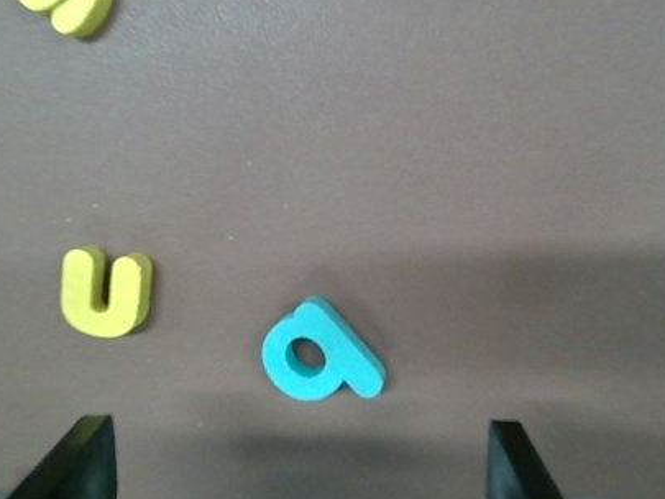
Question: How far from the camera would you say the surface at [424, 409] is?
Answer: 18.1 centimeters.

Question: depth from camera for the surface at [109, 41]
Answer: 17.6 centimeters.

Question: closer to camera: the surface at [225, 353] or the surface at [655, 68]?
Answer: The surface at [655, 68].

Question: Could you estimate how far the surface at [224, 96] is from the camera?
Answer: 17.4 centimeters.

